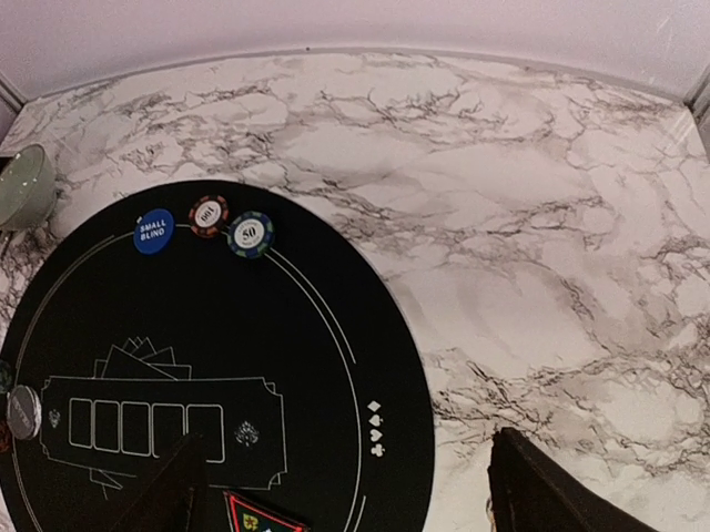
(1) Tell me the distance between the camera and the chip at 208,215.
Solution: 325 mm
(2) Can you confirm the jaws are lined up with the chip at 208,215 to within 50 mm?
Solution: No
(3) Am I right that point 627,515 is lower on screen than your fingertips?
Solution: Yes
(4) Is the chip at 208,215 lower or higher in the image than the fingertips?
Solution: Higher
